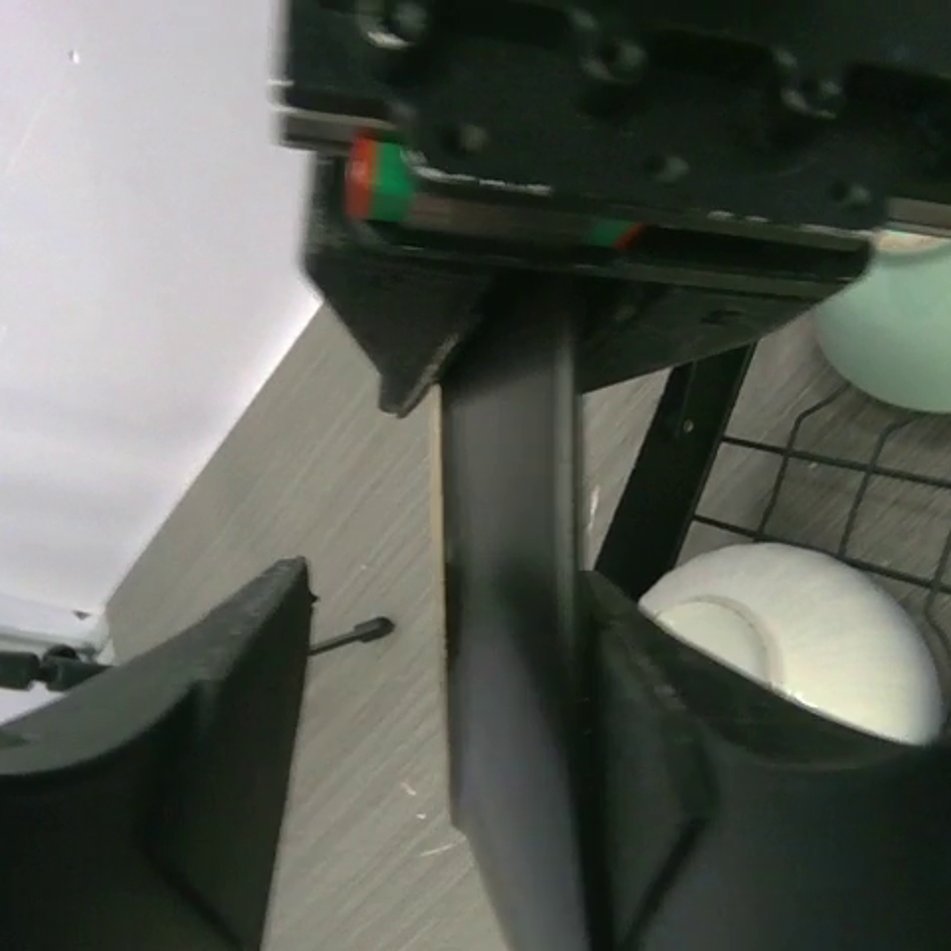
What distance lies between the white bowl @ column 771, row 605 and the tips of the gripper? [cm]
17.3 cm
